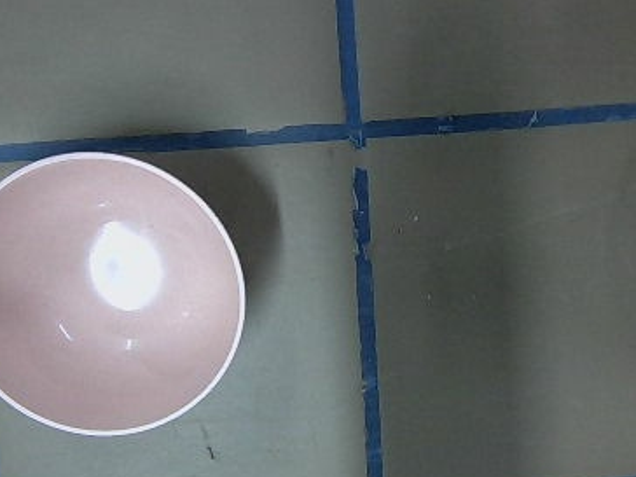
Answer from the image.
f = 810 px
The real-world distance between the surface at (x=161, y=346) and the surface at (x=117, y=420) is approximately 5.3 cm.
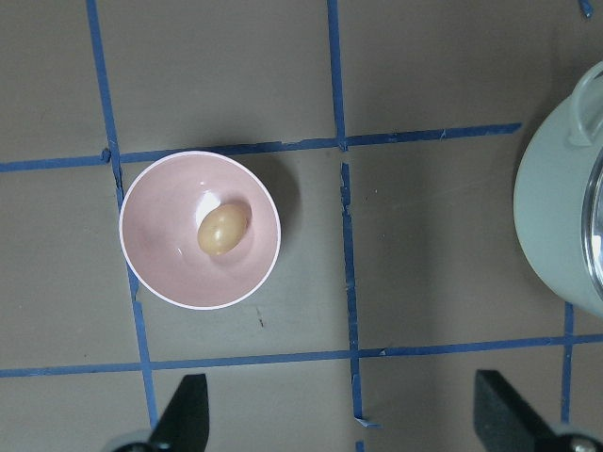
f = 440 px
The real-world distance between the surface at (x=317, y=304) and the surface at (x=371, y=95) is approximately 22.9 cm.
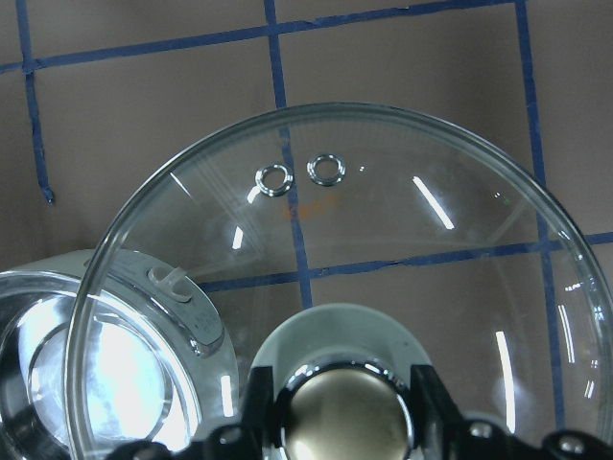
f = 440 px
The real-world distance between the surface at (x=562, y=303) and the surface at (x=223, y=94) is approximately 38.2 cm.
